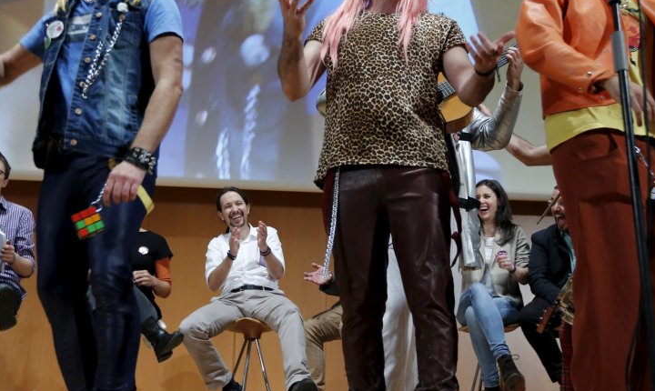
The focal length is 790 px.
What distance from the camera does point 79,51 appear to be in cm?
214

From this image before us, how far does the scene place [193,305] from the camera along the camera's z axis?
19.1 feet

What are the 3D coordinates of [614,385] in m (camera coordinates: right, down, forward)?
(0.69, 0.46, 1.88)

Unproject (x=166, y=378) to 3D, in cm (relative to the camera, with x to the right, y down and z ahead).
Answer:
(-115, 131, 565)

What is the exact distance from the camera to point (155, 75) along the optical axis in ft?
6.93

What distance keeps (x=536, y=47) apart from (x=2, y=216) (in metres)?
3.73

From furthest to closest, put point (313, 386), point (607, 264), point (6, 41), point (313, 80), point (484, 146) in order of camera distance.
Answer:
point (6, 41) > point (313, 386) > point (484, 146) > point (313, 80) > point (607, 264)

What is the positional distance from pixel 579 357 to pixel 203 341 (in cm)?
301

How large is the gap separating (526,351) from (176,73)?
15.3 feet

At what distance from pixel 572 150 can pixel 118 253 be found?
1.21 metres

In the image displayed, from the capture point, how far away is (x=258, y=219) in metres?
6.04

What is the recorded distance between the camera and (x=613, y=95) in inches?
75.3

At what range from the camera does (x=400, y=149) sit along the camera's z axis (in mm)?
2216

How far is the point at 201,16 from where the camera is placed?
5.43m

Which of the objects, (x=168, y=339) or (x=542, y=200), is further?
(x=542, y=200)

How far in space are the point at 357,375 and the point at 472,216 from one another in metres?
2.08

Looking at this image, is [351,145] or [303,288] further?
[303,288]

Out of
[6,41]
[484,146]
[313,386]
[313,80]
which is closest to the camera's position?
[313,80]

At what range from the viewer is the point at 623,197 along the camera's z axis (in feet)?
6.53

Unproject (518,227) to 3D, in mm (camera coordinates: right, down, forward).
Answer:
(1256, 213, 5148)

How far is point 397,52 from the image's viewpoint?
2360 mm

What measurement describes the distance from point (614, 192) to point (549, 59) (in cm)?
38

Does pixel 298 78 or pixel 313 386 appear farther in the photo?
pixel 313 386
